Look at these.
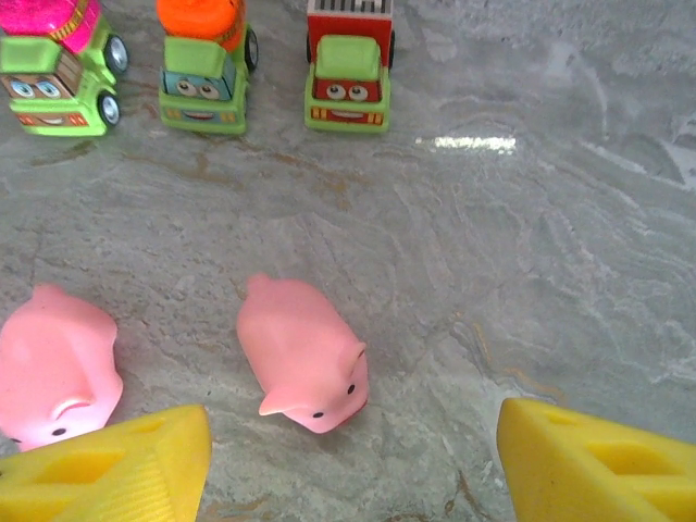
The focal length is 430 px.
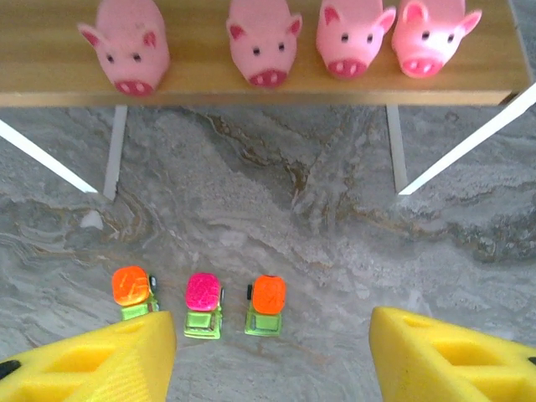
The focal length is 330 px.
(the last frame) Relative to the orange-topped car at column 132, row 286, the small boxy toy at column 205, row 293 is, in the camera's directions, 5.7 centimeters right, 0.5 centimeters down and 0.1 centimeters forward.
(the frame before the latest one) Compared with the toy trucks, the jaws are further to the right in the image.
